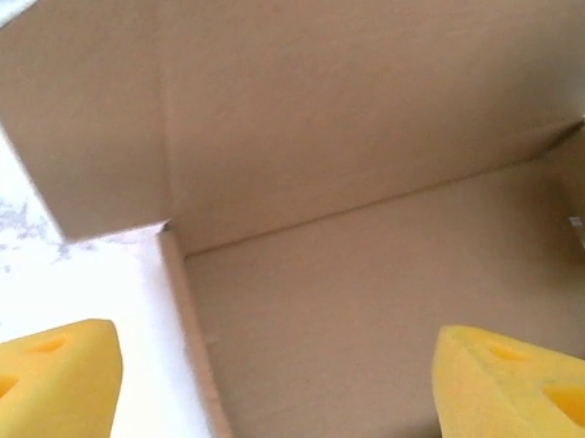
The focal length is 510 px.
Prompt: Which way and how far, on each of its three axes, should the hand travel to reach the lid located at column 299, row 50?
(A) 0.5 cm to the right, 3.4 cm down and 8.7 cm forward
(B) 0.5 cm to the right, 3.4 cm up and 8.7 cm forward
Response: (B) 0.5 cm to the right, 3.4 cm up and 8.7 cm forward

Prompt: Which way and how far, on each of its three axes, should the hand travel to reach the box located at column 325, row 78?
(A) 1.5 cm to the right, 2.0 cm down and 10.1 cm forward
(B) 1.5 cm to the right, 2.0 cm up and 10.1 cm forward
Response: (B) 1.5 cm to the right, 2.0 cm up and 10.1 cm forward

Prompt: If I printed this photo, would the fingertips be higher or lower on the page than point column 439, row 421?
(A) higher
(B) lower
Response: (A) higher

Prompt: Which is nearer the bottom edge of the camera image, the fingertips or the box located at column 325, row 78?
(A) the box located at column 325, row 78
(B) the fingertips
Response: (B) the fingertips

